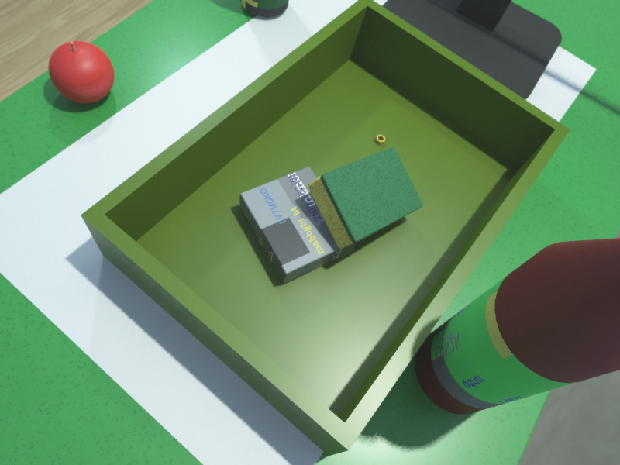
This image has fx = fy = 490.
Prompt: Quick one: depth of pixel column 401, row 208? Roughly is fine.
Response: Depth: 18 in.

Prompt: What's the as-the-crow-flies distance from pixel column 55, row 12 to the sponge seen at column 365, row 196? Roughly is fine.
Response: approx 64 in

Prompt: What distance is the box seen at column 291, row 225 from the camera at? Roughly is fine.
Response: I'd estimate 18 in.

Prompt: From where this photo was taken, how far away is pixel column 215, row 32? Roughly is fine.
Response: I'd estimate 23 in.

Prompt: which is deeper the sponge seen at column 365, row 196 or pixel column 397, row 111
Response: I think pixel column 397, row 111.

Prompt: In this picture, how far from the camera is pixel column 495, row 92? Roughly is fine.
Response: About 20 in from the camera.

